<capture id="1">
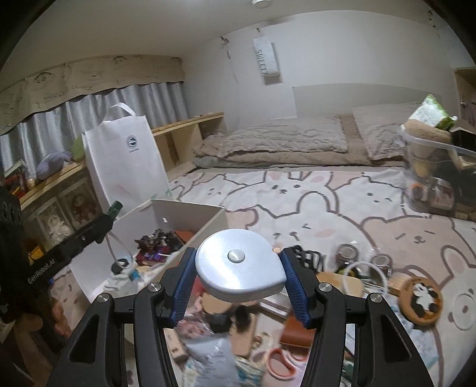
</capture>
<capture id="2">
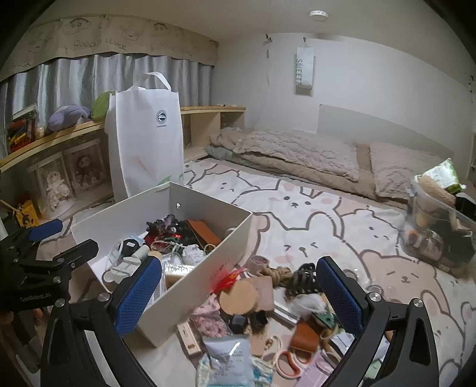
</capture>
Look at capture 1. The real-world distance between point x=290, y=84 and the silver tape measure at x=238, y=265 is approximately 1.27 metres.
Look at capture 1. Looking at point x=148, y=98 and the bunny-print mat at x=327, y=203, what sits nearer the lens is the bunny-print mat at x=327, y=203.
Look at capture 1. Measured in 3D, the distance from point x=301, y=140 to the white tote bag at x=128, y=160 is 0.74 metres.
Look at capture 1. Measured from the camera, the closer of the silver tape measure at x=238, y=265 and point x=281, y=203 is the silver tape measure at x=238, y=265.
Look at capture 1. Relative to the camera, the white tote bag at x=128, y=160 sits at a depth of 0.49 metres.
